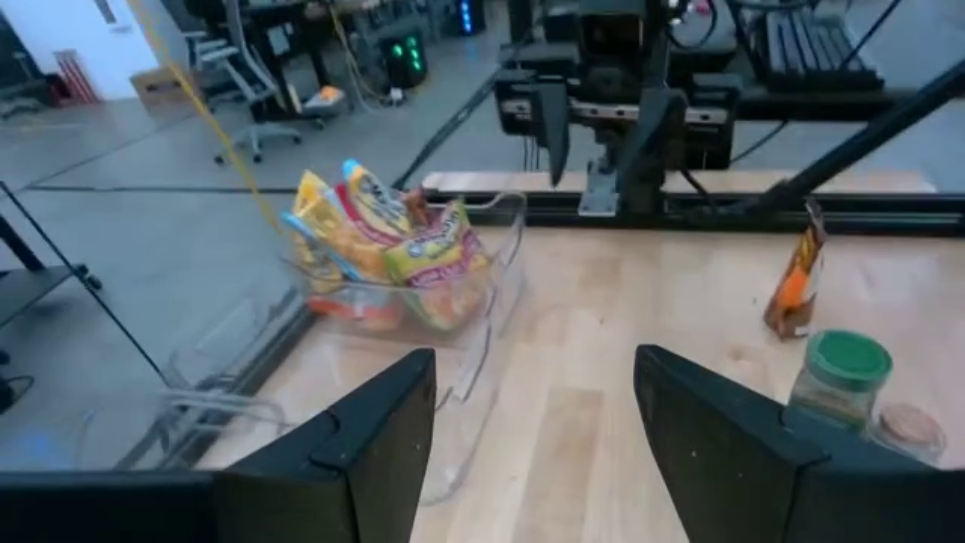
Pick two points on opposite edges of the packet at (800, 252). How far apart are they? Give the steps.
True size: about 13.0 cm
Edges: (784, 339), (810, 199)
Apparent size = sqrt((810 - 784)^2 + (339 - 199)^2) = 142 px
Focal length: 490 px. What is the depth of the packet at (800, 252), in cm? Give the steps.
Distance = focal length * true size / apparent size = 490 * 13.0 / 142 = 44.9 cm
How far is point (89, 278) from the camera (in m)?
2.527
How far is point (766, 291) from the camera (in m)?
0.515
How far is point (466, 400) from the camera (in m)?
0.457
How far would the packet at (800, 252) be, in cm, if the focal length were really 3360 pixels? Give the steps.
Distance = focal length * true size / apparent size = 3360 * 13.0 / 142 = 307.6 cm
